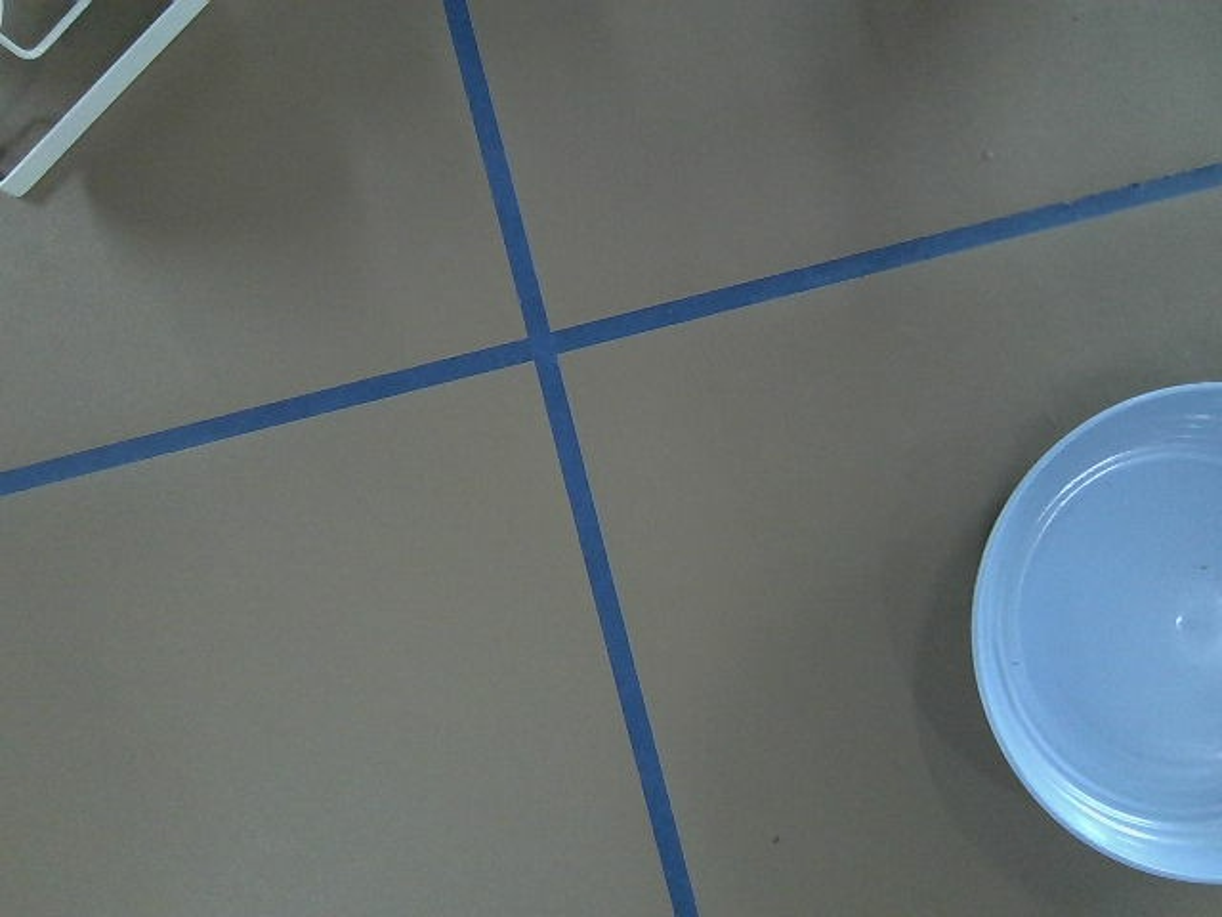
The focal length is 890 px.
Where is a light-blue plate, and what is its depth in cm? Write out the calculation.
Location: (1127, 631)
Edges: (1095, 415), (1095, 849)
Size in the image = 849 − 415 = 434 px
True size ≈ 17.8 cm
Distance = focal length × true size ÷ size in the image = 890 × 17.8 ÷ 434 = 36.5 cm
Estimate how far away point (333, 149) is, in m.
0.38
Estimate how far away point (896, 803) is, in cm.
37.6
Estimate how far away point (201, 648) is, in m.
0.38
